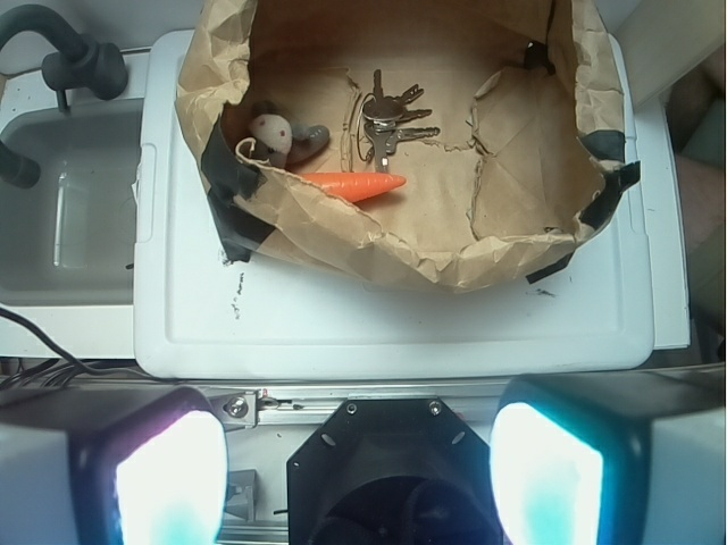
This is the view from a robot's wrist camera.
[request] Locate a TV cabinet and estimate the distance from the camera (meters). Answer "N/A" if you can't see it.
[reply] N/A
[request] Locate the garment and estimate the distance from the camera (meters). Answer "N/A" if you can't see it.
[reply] N/A
[request] Let me know the depth of the keys. Answer "N/A" if you can't see it.
[reply] Around 0.297 m.
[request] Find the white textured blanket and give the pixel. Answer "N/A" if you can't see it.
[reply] N/A
[request] How far is the surface at (x=416, y=38) from the grey sink seen at (x=64, y=203)? Answer "N/A" if you can't see it.
[reply] ~0.329 m
[request] Can you see a grey plush mouse? Reply YES or NO.
[reply] YES
